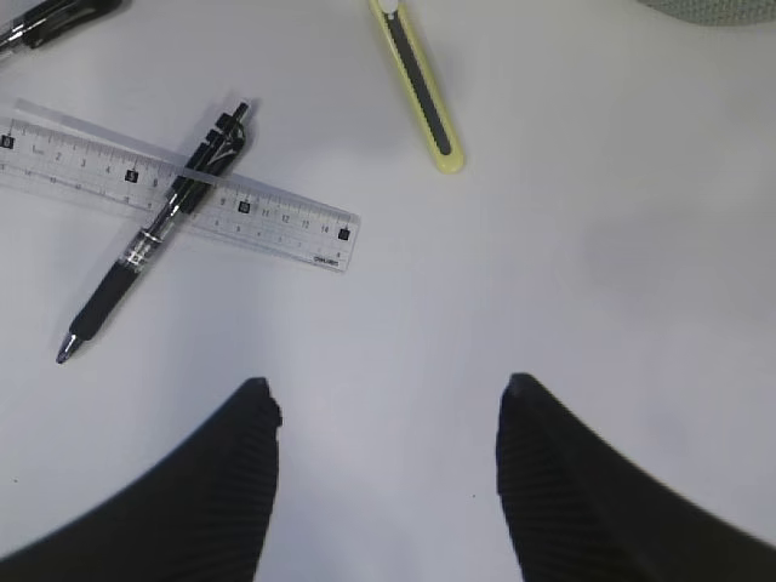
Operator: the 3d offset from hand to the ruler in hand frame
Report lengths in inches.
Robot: left: 5.6, then up: 0.3, then forward: 6.3
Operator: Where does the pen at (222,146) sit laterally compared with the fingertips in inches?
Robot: left: 2.8
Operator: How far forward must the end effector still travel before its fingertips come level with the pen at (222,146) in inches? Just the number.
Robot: 7.0
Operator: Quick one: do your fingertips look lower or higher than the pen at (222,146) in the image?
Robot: lower
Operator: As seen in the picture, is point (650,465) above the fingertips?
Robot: no
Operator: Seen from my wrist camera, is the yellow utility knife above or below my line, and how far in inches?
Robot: up: 1.3
